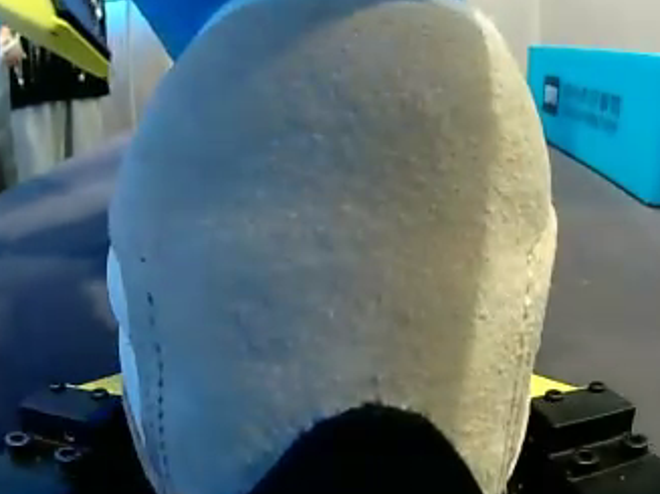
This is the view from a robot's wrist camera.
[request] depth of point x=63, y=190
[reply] 34.9 cm or so.
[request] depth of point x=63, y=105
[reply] 120.6 cm or so.
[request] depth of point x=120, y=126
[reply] 184.5 cm or so.
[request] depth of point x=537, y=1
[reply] 142.5 cm or so.
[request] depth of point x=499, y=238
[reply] 6.1 cm or so.
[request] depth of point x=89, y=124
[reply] 133.4 cm or so.
